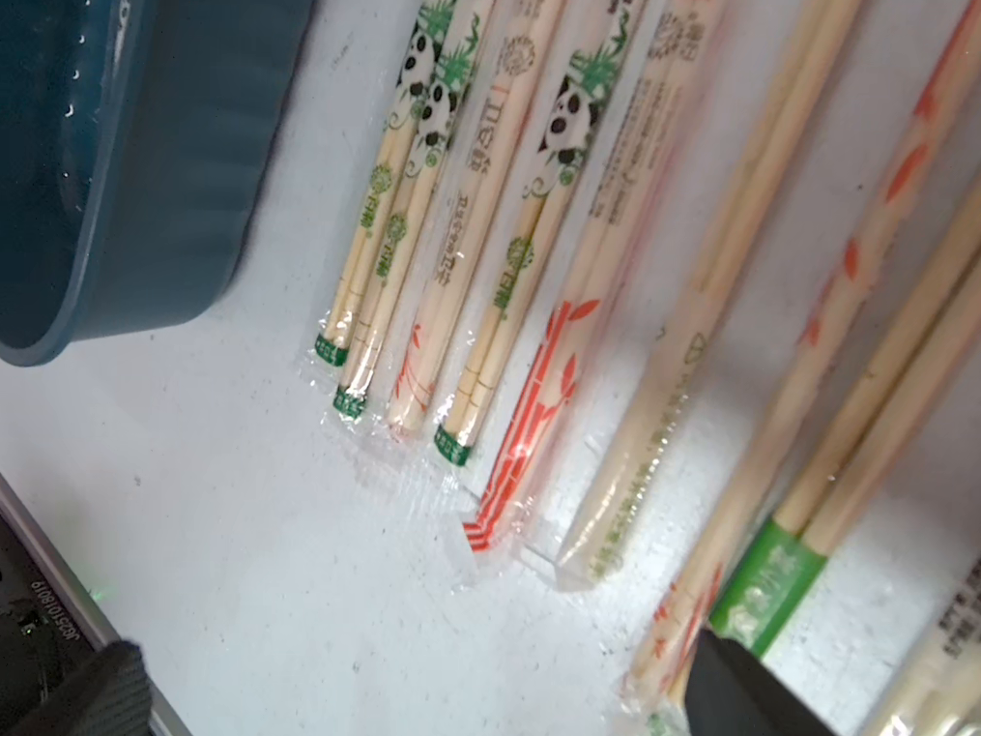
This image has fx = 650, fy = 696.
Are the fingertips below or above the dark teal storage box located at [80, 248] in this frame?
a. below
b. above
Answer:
a.
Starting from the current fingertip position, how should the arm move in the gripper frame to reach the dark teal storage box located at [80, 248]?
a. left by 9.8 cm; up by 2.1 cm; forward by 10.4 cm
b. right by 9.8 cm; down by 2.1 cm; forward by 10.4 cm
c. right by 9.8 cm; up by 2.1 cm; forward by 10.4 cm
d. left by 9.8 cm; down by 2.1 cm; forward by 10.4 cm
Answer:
a.
